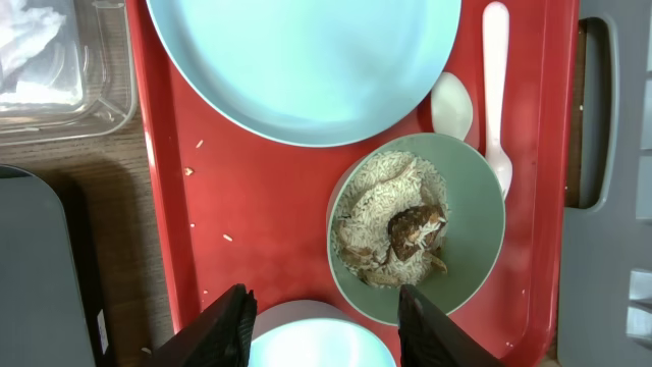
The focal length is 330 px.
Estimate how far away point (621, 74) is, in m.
0.234
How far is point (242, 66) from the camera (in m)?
0.199
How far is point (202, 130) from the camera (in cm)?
20.1
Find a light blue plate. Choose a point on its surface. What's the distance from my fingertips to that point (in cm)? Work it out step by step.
Where the fingertips would meet: pixel (323, 301), depth: about 9.5 cm
Light blue plate: pixel (316, 69), depth: about 21.2 cm
Ahead = object depth - fingertip depth = 21.2 - 9.5 = 11.7 cm
Right of the fingertips: about -0.6 cm
Down from the fingertips: about -10.7 cm
Straight-line distance = sqrt(ahead^2 + right^2 + down^2) = sqrt(11.7^2 + (-0.6)^2 + (-10.7)^2) = 15.9 cm
